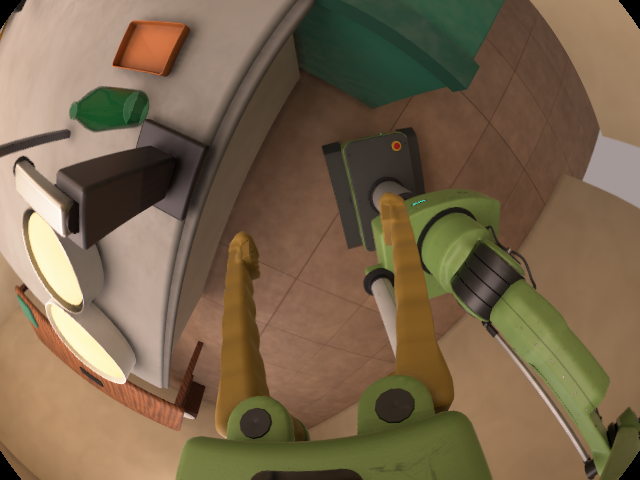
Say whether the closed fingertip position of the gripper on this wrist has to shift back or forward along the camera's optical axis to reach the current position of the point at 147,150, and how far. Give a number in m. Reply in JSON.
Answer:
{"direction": "forward", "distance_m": 0.159}

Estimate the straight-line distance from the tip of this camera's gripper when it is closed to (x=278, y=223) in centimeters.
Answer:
124.9

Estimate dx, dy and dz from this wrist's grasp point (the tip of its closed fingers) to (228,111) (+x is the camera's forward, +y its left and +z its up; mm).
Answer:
(219, 182, 250)

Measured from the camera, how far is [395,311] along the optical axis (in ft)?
1.49

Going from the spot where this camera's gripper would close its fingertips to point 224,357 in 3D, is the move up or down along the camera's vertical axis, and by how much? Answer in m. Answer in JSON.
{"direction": "down", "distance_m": 0.052}

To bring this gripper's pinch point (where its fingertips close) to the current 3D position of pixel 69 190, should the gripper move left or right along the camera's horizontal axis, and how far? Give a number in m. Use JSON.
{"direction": "left", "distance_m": 0.311}

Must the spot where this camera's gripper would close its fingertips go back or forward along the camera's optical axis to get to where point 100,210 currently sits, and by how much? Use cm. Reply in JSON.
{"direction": "forward", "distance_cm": 3.8}

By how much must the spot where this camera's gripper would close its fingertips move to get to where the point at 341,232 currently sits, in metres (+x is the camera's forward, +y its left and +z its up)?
(1.264, -0.137, 0.036)

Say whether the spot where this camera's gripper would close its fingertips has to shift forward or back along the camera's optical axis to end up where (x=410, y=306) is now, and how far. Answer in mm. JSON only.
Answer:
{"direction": "back", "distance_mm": 102}

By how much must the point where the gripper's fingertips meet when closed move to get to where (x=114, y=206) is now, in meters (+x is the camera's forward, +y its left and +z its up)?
(0.069, 0.300, 0.039)

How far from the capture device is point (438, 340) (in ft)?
6.63

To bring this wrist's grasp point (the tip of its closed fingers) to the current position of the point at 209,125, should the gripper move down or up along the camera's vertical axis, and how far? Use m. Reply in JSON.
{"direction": "up", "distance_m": 0.218}

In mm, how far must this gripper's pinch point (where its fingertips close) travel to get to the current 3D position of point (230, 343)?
113

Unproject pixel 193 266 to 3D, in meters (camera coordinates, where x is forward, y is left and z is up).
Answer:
(0.926, 0.568, -0.119)

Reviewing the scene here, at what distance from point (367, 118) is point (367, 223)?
58.8 centimetres

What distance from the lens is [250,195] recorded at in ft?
4.29

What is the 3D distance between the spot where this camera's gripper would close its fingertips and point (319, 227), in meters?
1.25

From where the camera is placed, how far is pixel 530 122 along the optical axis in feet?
3.55

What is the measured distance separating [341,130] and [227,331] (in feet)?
4.15

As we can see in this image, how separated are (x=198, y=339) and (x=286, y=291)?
113.0 cm
